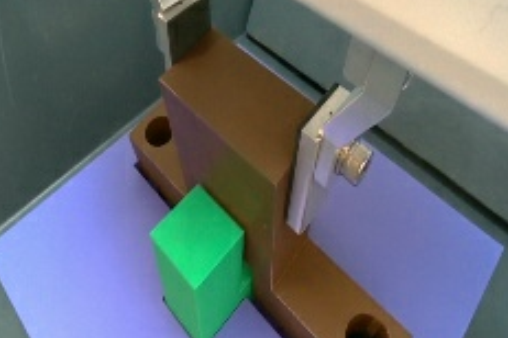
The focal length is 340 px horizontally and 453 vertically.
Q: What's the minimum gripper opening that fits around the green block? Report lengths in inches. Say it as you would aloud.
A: Two inches.
